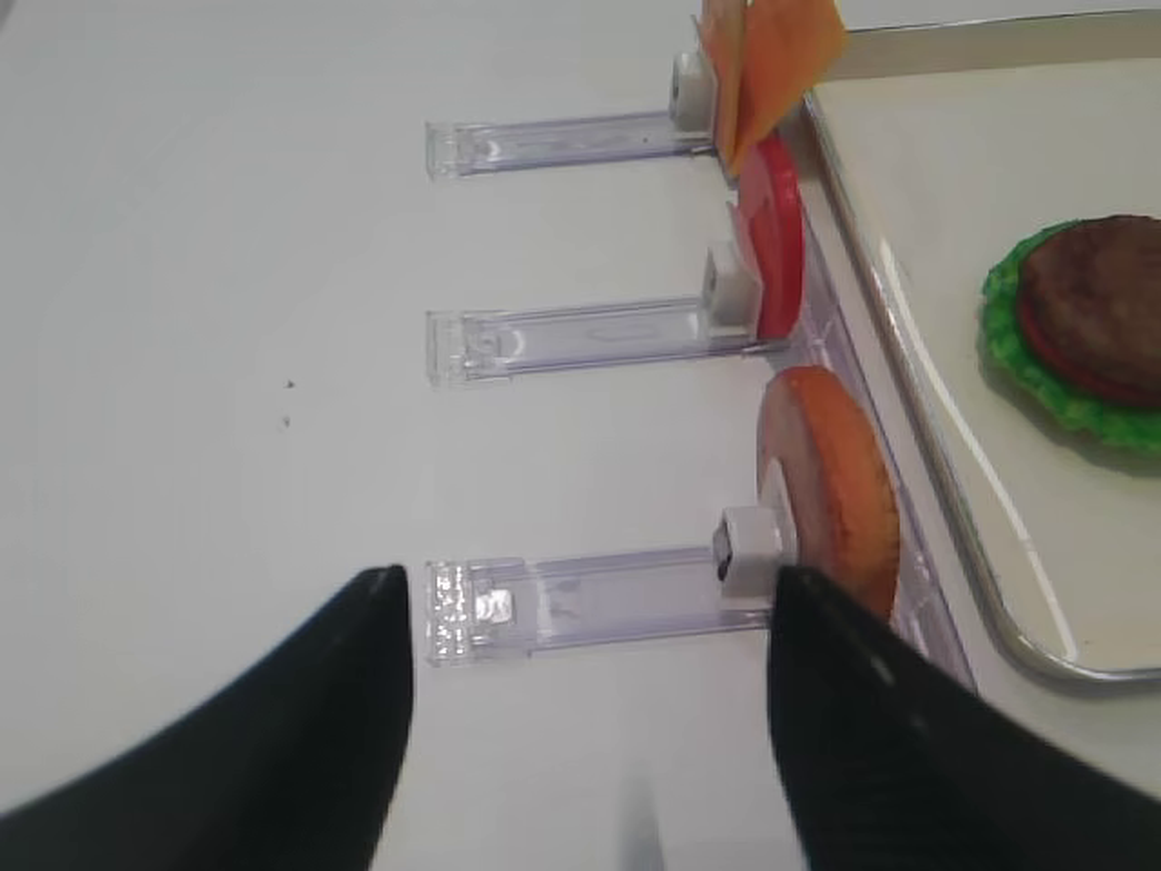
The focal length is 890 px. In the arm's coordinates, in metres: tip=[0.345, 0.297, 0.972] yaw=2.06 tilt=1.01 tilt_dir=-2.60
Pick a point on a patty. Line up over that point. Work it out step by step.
Patty: pixel (1091, 282)
Going straight down, the gripper lands at: (632, 858)
Error right in the picture ~ 0.191 m
Error up in the picture ~ 0.197 m
Picture right, in the arm's axes = (cos(yaw), sin(yaw)) = (cos(2.06), sin(2.06)) = (-0.470, 0.883)
Picture up, in the arm's axes = (-sin(yaw), cos(yaw)) = (-0.883, -0.470)
Move = error right * picture right + error up * picture up = 0.191 * (-0.470, 0.883) + 0.197 * (-0.883, -0.470) = (-0.264, 0.076) m
Target = tip + move = (0.345, 0.297) + (-0.264, 0.076) = (0.081, 0.373) m
Distance to move = sqrt((-0.264)**2 + 0.076**2) = 0.275 m
Lined up already (within 0.02 m)? 0.275 >= 0.02, so no
